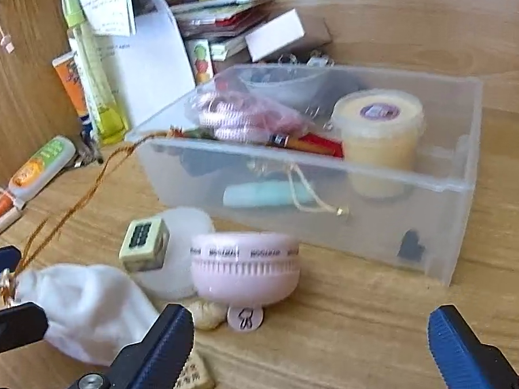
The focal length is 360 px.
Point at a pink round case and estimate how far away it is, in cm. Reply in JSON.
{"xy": [246, 266], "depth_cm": 17.1}
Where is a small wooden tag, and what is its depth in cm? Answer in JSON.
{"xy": [194, 378], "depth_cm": 16.7}
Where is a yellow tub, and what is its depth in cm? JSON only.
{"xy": [378, 136], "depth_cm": 22.5}
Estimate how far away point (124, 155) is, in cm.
39.2
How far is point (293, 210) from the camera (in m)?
0.229
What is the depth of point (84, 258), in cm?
26.1
